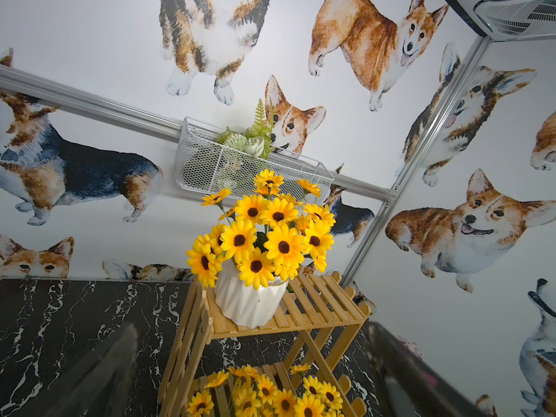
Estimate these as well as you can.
Question: Depth-wise, the top-tier pot near [247, 303] or the surface at [316, 171]: which comes first?
Answer: the top-tier pot near [247, 303]

Question: Now determine: the surface at [438, 189] or the surface at [133, 24], which is farther from the camera?
Answer: the surface at [438, 189]

Question: Tell me how far into the scene the surface at [120, 156] sits, measured from the camera. [cm]
Answer: 48.7 cm

